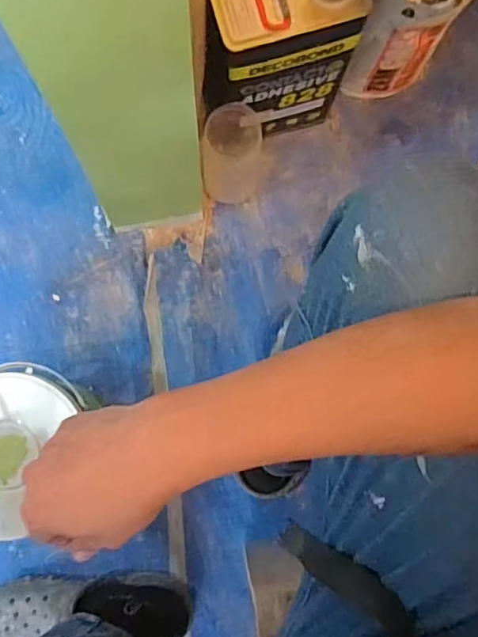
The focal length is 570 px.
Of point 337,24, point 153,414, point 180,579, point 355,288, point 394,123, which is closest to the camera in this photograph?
point 153,414

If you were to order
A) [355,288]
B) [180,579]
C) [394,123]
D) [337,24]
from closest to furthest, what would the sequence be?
[355,288] → [337,24] → [180,579] → [394,123]

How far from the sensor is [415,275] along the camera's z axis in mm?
354

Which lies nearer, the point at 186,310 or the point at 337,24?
the point at 337,24

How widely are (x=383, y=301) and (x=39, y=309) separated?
598mm

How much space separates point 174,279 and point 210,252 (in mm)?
68

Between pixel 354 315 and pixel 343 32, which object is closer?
pixel 354 315

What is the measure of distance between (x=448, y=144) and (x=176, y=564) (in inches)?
28.28

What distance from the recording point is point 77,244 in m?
0.834

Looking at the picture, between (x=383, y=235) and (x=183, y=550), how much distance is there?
584 millimetres

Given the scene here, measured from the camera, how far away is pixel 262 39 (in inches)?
25.16

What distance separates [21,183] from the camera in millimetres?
843

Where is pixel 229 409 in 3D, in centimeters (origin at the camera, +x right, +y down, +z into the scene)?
(-0.5, 4.9, 30.5)

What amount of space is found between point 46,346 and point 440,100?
685 millimetres

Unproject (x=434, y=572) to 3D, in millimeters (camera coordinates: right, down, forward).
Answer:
(129, 169, 383)

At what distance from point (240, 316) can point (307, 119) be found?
0.297 meters

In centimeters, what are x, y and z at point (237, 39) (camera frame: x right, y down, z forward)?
(-0.3, -30.0, 63.2)

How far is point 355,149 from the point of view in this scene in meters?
0.865

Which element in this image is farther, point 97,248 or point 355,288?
point 97,248

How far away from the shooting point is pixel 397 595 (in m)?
0.385

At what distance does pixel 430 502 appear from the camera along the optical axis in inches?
14.79

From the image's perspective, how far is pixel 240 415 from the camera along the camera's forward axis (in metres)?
0.303

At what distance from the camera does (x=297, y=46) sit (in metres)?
0.657
